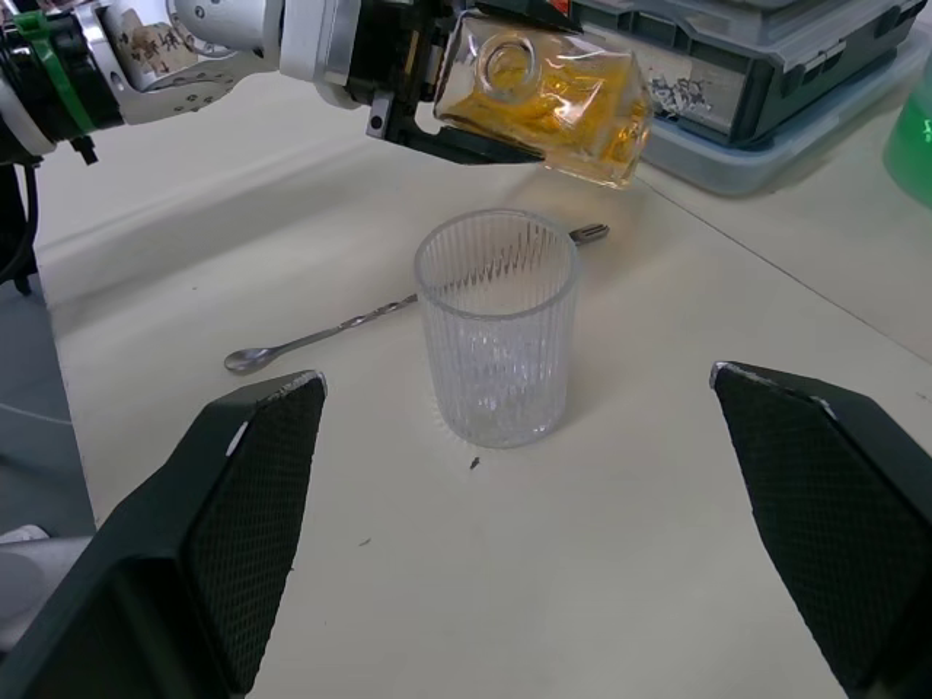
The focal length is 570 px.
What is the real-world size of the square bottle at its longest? 3.5 inches
